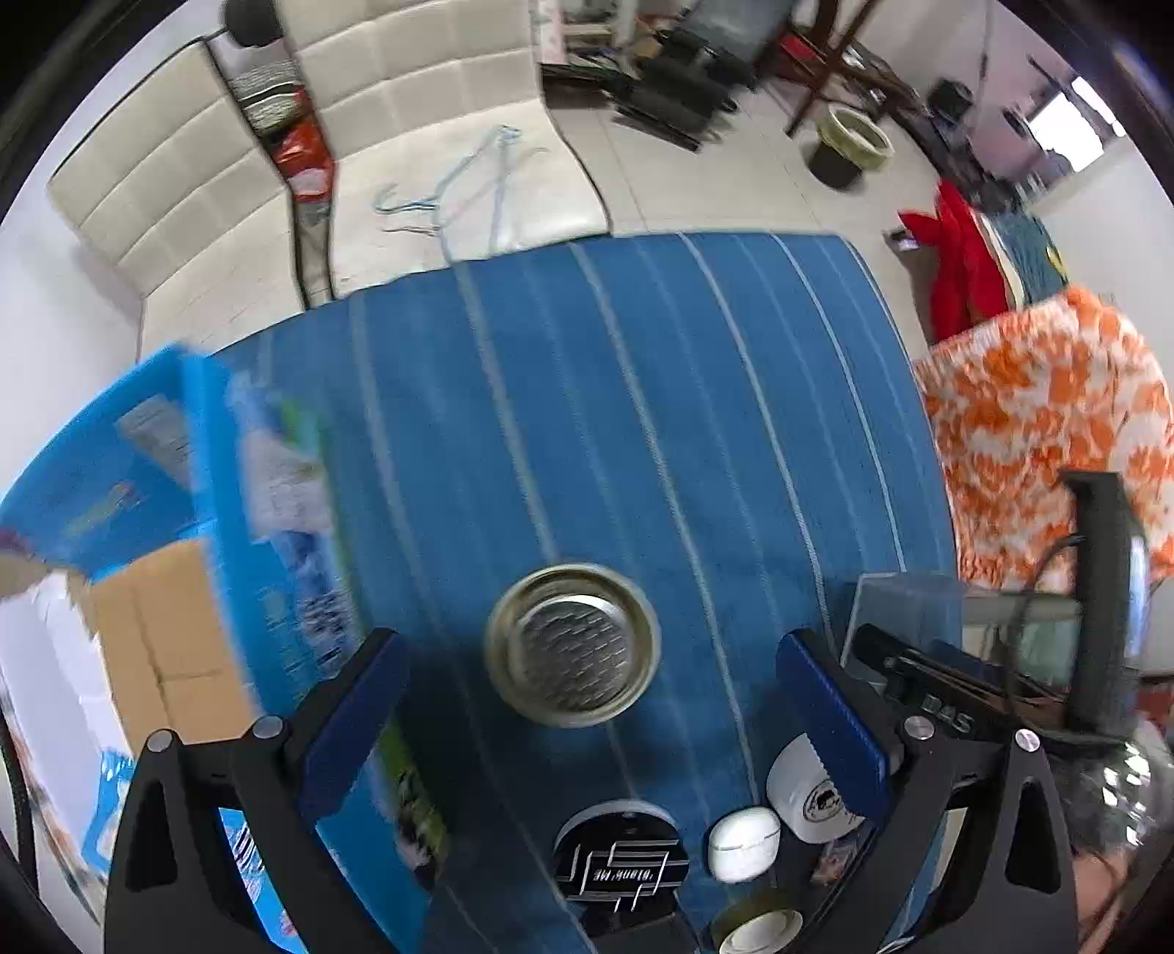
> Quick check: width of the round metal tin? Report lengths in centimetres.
8.9
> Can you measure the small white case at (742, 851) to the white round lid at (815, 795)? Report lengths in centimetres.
6.0
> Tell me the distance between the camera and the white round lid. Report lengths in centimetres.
18.2
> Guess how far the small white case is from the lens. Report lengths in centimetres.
19.5
